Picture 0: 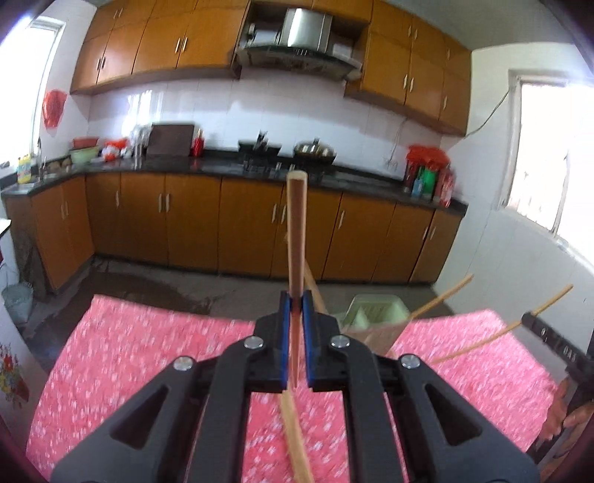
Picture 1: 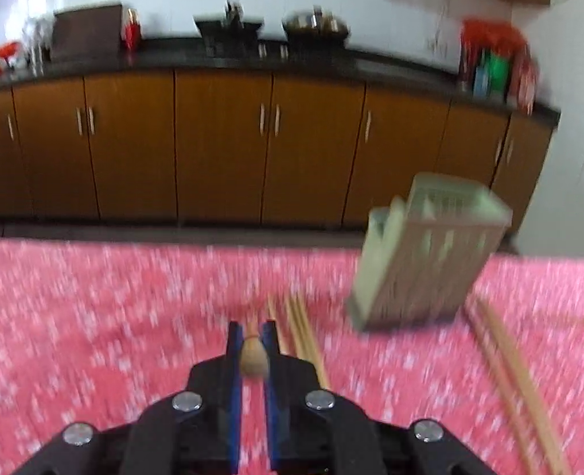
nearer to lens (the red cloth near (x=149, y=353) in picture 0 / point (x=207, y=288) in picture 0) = red cloth near (x=149, y=353) in picture 0
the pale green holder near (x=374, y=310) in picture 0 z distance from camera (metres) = 0.36
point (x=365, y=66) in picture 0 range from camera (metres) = 1.22
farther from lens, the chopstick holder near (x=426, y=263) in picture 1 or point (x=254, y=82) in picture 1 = point (x=254, y=82) in picture 1
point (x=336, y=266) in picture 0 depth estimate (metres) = 1.66
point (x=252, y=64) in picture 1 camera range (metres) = 1.22
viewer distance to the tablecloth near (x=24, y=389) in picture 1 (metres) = 0.21
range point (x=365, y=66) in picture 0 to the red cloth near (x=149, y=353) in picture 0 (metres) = 1.88
